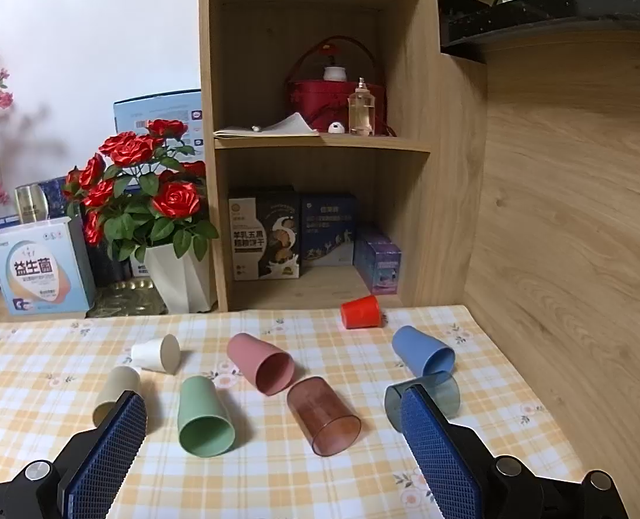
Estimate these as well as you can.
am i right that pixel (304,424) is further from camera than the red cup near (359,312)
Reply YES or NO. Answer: NO.
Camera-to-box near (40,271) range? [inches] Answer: 27.2 inches.
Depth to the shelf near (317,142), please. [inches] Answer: 24.7 inches.
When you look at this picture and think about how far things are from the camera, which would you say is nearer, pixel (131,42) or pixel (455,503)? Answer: Pixel (455,503).
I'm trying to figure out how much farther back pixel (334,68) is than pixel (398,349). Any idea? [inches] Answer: 7.5 inches.
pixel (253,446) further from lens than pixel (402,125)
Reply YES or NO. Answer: NO.
